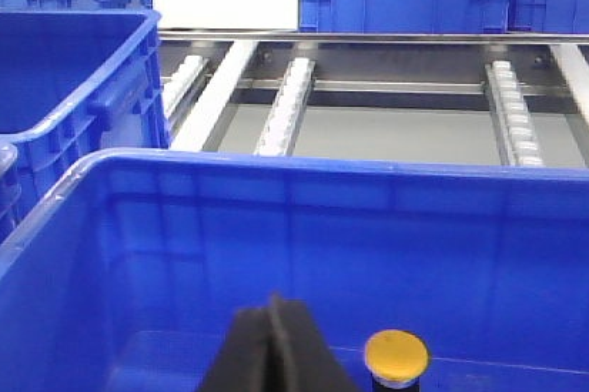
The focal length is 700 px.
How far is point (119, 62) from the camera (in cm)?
66.4
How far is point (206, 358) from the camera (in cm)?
53.3
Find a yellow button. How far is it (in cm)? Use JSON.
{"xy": [395, 352], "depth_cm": 42.8}
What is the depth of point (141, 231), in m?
0.514
